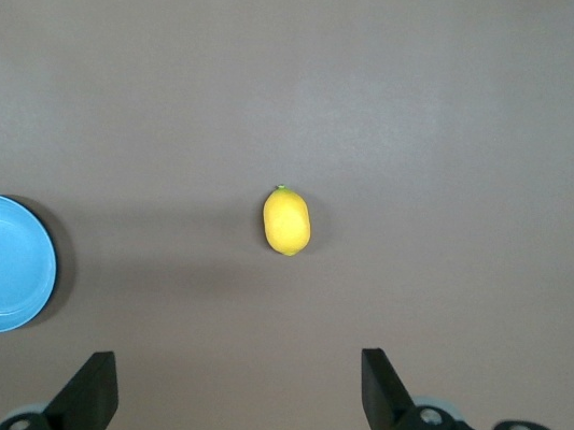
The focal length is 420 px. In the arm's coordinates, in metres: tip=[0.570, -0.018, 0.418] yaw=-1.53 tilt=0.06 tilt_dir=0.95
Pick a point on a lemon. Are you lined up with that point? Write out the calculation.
Lemon: at (284, 212)
Where the gripper would land: (270, 225)
Offset right in the picture: about 0.019 m
Offset up in the picture: about 0.018 m
Picture right, in the arm's axes = (cos(yaw), sin(yaw)) = (cos(-1.53), sin(-1.53)) = (0.041, -0.999)
Picture up, in the arm's axes = (-sin(yaw), cos(yaw)) = (0.999, 0.041)
Move = offset right * picture right + offset up * picture up = 0.019 * (0.041, -0.999) + 0.018 * (0.999, 0.041) = (0.019, -0.018) m
Goal = tip + move = (0.570, -0.018) + (0.019, -0.018) = (0.589, -0.036) m
Length of the move = sqrt(0.019^2 + (-0.018)^2) = 0.026 m
Lined up (within 0.02 m)? 0.026 >= 0.02, so no
